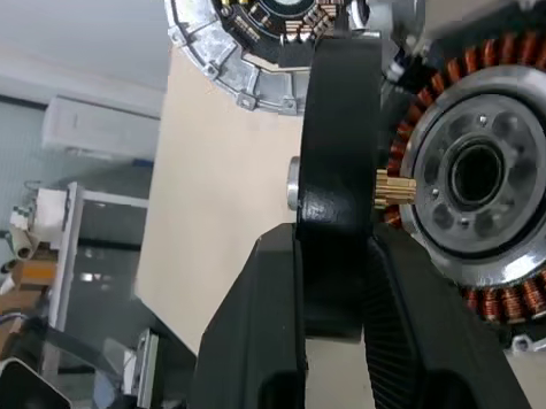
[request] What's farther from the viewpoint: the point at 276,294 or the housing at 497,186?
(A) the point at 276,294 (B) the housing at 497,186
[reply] (B)
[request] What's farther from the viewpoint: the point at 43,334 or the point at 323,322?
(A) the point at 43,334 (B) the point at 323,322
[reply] (A)
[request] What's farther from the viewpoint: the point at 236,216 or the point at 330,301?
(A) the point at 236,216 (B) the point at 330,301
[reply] (A)
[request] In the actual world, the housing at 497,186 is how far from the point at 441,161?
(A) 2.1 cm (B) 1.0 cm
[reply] (A)
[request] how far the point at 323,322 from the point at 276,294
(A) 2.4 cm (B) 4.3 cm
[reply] (A)
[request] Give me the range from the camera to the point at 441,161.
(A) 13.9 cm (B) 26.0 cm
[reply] (A)
